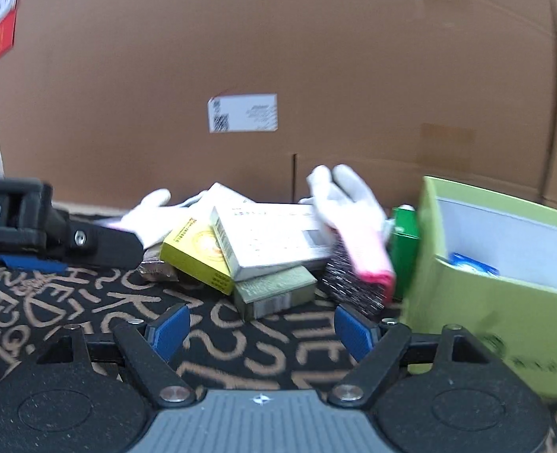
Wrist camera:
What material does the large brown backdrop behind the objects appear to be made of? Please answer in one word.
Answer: Cardboard
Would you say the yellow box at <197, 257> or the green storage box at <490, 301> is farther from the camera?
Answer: the yellow box
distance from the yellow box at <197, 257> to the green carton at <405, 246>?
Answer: 167 mm
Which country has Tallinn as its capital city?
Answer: Estonia
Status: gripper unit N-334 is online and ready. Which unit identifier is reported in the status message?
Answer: N-334
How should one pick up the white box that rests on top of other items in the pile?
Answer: Grip it gently and lift straight up.
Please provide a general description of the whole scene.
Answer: A small pile of boxes and assorted items, some of them white and pink, rests on a dark cloth with a pale pattern. A green open container stands to the right, and a brown panel bearing a white label forms the backdrop. Black gripper parts with blue pads are visible in the foreground.
